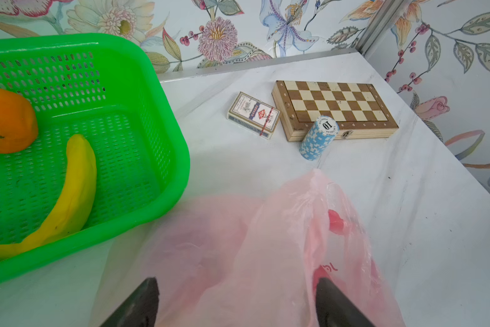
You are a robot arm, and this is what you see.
> Where does the green basket at (86, 79) sit, left or right, with respect to the gripper?
left
> gripper pushed 48 cm where it points... still short of the green basket at (86, 79)? Return a boolean.
false
> In the tool frame, where vertically is the green basket at (86, 79) compared with the gripper's line of pointing (cm)? Round it. Count up as positive.
6
